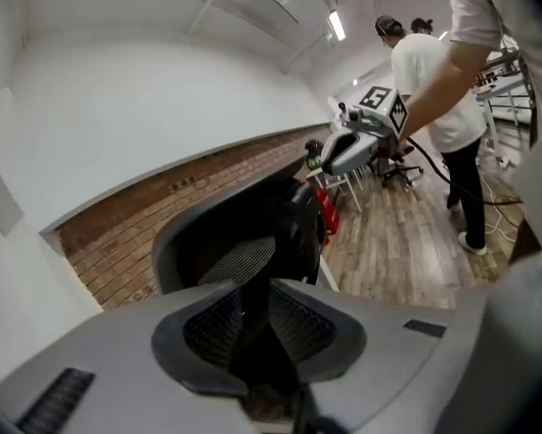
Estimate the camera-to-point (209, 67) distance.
1.18 metres
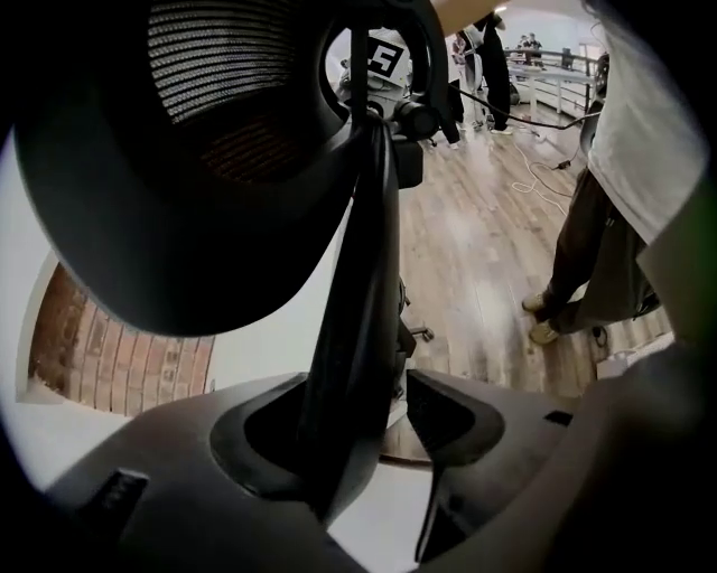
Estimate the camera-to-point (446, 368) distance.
0.83 metres
